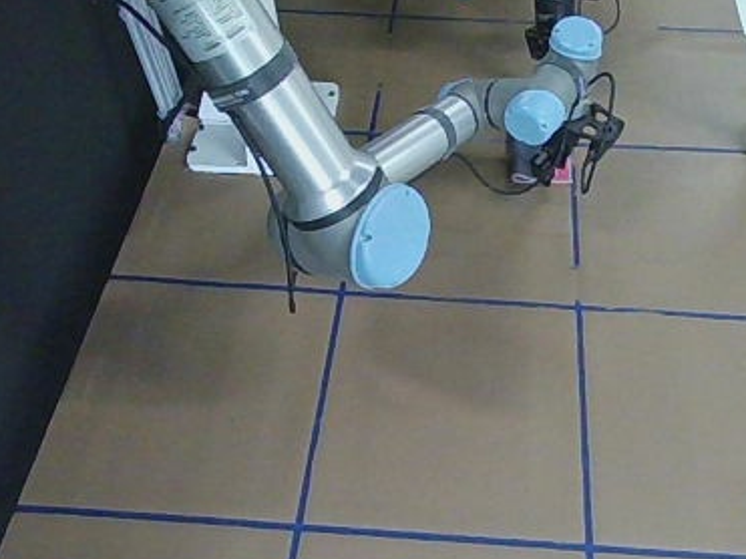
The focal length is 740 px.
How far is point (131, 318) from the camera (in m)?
1.219
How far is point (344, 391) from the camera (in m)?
1.144
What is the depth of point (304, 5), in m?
1.727
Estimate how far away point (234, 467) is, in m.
1.068
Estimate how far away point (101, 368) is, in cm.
116.0
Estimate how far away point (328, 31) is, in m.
1.678
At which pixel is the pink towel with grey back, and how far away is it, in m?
(566, 173), 1.397 m
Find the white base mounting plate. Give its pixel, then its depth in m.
(212, 145), 1.424 m
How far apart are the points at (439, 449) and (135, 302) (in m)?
0.568
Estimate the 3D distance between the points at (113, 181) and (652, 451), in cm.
112.9
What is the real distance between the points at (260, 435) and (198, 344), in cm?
20.1
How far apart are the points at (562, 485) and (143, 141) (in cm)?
113.5
